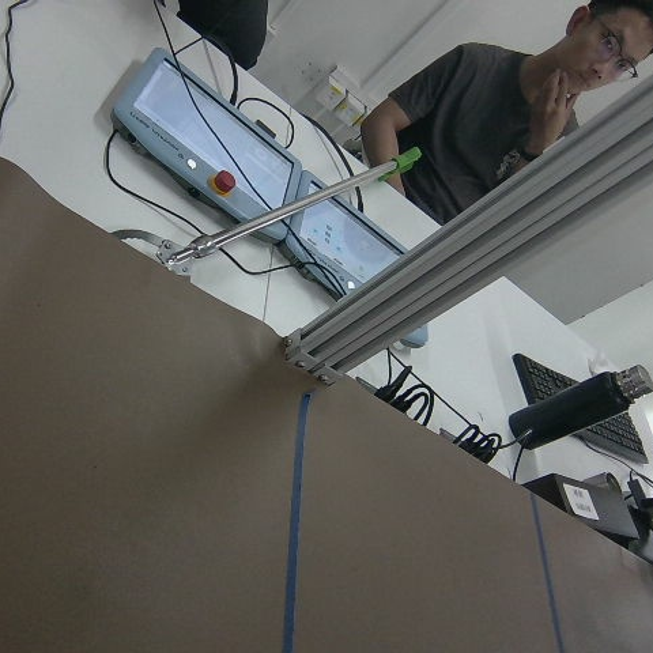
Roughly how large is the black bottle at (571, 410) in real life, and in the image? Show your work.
Physical span: about 22.6 cm
Edge pixels: (515, 435), (648, 376)
Apparent span = sqrt((648 - 515)^2 + (435 - 376)^2) = 145 px
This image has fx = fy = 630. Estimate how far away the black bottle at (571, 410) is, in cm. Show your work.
Depth = focal length * physical span / apparent span = 630 * 22.6 / 145 = 98.2 cm
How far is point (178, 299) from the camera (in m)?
0.61
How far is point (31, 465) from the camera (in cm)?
43.7
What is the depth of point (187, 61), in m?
1.05
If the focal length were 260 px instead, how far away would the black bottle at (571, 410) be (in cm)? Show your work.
Depth = focal length * physical span / apparent span = 260 * 22.6 / 145 = 40.5 cm
